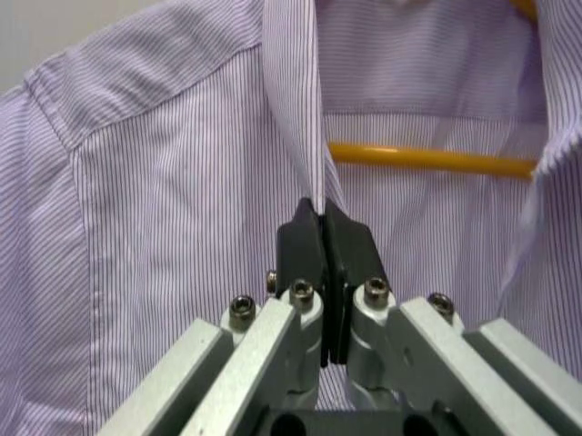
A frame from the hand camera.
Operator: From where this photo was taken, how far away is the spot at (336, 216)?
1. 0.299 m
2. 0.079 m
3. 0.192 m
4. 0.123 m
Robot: 4. 0.123 m
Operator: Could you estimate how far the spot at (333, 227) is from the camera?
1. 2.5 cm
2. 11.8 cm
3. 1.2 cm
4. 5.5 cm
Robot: 2. 11.8 cm
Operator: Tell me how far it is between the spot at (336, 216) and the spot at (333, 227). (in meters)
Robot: 0.006 m
